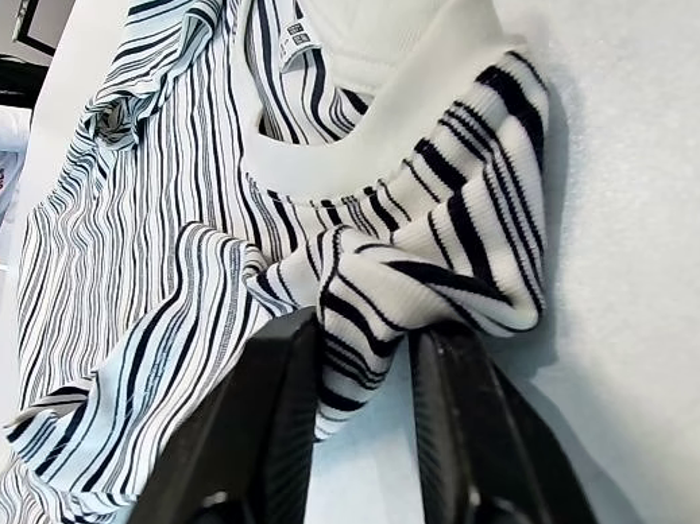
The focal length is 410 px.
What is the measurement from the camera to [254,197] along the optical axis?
156mm

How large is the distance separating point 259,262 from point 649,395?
0.371 ft

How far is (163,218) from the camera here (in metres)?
0.225

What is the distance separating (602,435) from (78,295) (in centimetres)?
33.8

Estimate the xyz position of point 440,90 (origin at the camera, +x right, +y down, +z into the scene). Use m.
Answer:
(0.019, -0.036, 0.088)

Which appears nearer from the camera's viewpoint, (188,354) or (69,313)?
(188,354)

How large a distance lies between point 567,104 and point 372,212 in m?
0.049

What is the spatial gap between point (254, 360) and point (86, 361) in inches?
9.50

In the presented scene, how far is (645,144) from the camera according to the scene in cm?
7.6

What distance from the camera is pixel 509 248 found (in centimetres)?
7.8

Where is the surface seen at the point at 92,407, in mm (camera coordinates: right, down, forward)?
(-104, 60, 170)

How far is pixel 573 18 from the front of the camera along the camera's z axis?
9.4cm

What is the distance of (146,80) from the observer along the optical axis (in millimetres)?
270

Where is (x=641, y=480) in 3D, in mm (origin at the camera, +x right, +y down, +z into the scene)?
(49, 37, 63)

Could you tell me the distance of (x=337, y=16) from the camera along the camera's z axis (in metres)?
0.130

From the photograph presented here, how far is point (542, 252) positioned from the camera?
78 mm

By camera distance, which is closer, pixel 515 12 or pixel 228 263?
pixel 515 12

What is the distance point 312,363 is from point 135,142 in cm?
26.3

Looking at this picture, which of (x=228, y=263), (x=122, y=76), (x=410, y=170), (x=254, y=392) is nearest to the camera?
(x=254, y=392)

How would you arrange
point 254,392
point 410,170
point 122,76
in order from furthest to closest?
1. point 122,76
2. point 410,170
3. point 254,392

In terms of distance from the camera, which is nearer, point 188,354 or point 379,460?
point 379,460

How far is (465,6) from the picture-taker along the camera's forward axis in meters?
0.085

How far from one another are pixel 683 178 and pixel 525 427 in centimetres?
5.4
